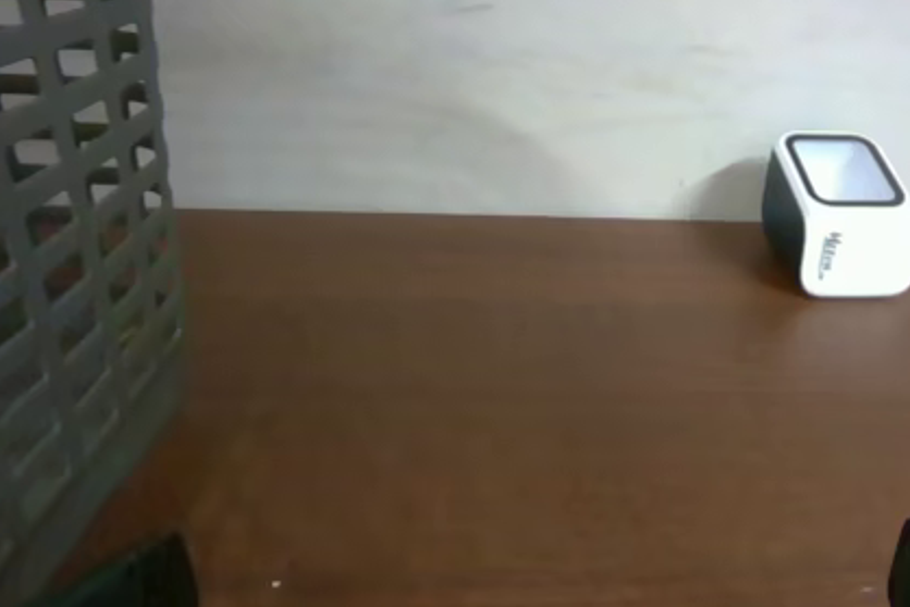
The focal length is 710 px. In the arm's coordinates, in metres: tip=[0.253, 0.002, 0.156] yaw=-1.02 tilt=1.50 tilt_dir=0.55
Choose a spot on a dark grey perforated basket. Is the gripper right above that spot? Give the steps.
Dark grey perforated basket: pixel (16, 310)
Spot straight below the gripper: below the image
Offset right in the image ≈ -0.179 m
Offset up in the image ≈ 0.140 m
Image right, in the arm's axes = (cos(yaw), sin(yaw)) = (cos(-1.02), sin(-1.02)) = (0.523, -0.852)
Image up, in the arm's axes = (-sin(yaw), cos(yaw)) = (0.852, 0.523)
Move = offset right · image right + offset up · image up = -0.179 · (0.523, -0.852) + 0.140 · (0.852, 0.523) = (0.026, 0.226) m
New position = tip + move = (0.253, 0.002) + (0.026, 0.226) = (0.279, 0.228) m
Length of the move = √(0.026² + 0.226²) = 0.227 m
Lined up (within 0.02 m)? 0.227 ≥ 0.02, so no
